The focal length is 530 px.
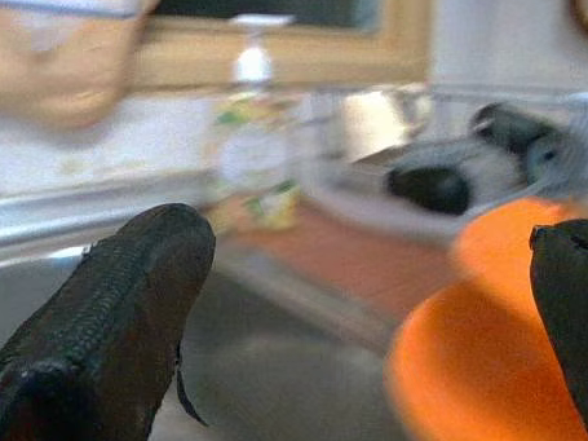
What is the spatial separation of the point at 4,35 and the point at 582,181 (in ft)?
1.99

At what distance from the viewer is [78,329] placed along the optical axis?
6.4 cm

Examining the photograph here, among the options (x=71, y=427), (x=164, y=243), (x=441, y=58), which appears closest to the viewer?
(x=71, y=427)

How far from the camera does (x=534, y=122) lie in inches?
23.90

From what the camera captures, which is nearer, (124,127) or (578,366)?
(578,366)

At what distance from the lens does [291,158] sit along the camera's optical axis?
0.46 meters

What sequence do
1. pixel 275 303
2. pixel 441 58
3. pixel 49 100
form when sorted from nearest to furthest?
pixel 275 303, pixel 49 100, pixel 441 58

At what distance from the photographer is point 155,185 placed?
1.719ft

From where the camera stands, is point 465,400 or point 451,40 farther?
point 451,40

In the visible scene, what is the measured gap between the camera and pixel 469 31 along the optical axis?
2.652 feet

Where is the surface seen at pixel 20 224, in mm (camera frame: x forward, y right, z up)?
(440, -223, -3)

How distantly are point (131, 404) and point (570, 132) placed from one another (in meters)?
0.60

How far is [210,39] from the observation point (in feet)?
1.86

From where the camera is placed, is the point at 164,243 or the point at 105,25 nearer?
the point at 164,243

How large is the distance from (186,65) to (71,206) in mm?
181

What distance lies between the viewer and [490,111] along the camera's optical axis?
0.64 meters

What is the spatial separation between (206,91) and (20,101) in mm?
181

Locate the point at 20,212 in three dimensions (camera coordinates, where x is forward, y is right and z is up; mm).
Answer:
(449, -228, 7)

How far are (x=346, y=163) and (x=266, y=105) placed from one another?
0.17 meters

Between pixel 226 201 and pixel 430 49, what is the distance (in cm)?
46.9

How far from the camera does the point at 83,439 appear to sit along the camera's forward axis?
0.210 ft

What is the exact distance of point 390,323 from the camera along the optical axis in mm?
310

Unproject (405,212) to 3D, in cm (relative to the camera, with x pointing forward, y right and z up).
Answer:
(45.5, 9.8, 0.7)
